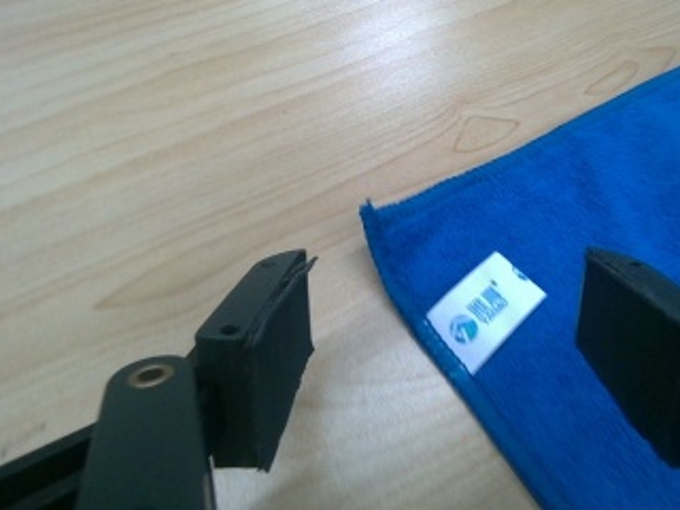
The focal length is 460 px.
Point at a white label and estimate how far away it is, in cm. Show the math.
Location: (474, 317)
Endpoints: (458, 283), (509, 334)
Size in pixels = √((509 - 458)² + (334 - 283)²) = 72 px
Actual size ≈ 2.2 cm
Depth = focal length · actual size / size in pixels = 460 · 2.2 / 72 = 14.1 cm
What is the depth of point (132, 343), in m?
0.127
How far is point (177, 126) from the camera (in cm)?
16.6
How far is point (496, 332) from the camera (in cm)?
13.7
